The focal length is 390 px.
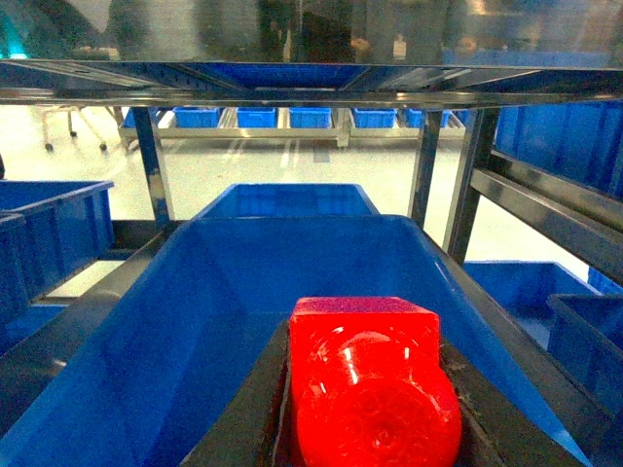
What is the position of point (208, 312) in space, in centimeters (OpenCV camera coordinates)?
(-16.4, 10.7, 59.7)

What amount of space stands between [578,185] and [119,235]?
1048 millimetres

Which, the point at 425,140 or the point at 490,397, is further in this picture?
the point at 425,140

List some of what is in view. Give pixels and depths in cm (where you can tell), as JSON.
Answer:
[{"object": "shelf board", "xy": [292, 73]}, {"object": "red block", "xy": [368, 385], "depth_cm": 6.4}, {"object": "dark blue crate", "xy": [185, 321]}]

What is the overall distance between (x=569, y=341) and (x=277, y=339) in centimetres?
80.6

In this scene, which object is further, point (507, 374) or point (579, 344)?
point (579, 344)

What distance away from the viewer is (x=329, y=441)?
63 millimetres

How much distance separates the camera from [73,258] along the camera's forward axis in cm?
87.4

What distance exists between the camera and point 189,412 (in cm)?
45.0

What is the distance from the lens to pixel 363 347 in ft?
0.23

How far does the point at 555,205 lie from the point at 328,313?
0.70m

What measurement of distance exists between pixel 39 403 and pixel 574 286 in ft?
4.39

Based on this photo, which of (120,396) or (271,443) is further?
(120,396)

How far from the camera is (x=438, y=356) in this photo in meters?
0.08

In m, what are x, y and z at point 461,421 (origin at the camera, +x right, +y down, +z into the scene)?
(0.026, 0.032, 0.069)

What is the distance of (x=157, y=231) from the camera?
1027 millimetres

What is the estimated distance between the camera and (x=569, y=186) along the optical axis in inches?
25.22

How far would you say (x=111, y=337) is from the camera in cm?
32.3
